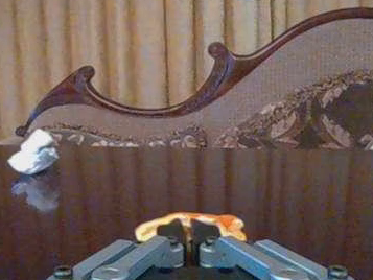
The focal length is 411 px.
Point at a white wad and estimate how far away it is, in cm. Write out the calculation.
Pixel: (32, 153)
Opposite edges: (19, 172), (53, 138)
Apparent size = √((53 − 19)² + (172 − 138)²) = 48 px
Real size ≈ 4.6 cm
Distance from the camera = focal length × real size / apparent size = 411 × 4.6 / 48 = 39.4 cm
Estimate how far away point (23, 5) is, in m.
2.307
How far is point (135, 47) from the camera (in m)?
2.212
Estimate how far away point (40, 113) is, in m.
1.781
